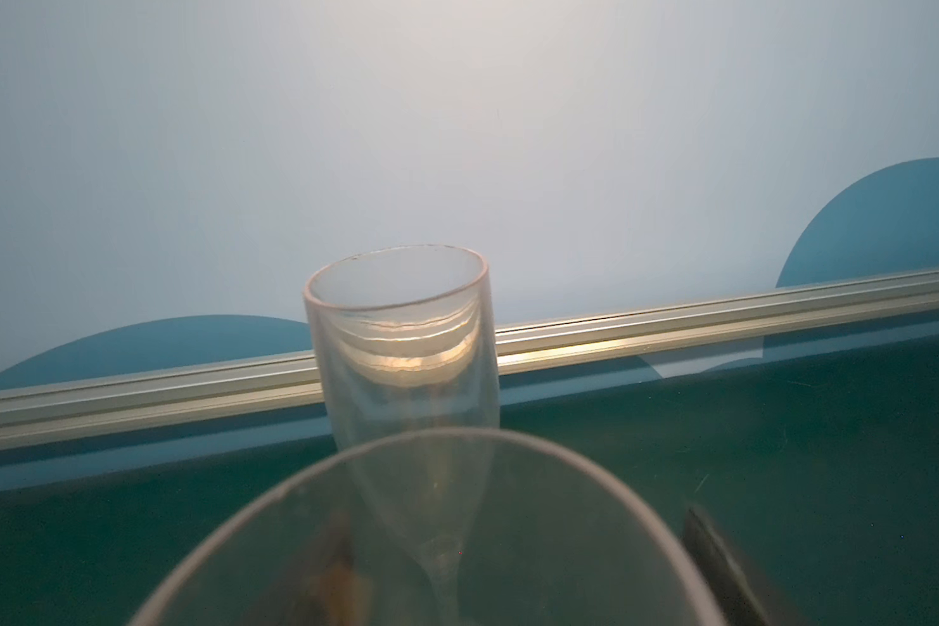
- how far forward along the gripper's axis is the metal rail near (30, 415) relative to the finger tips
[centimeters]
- 16.9 cm
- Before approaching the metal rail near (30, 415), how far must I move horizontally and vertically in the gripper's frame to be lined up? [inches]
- Left by 13.0 in / down by 4.6 in
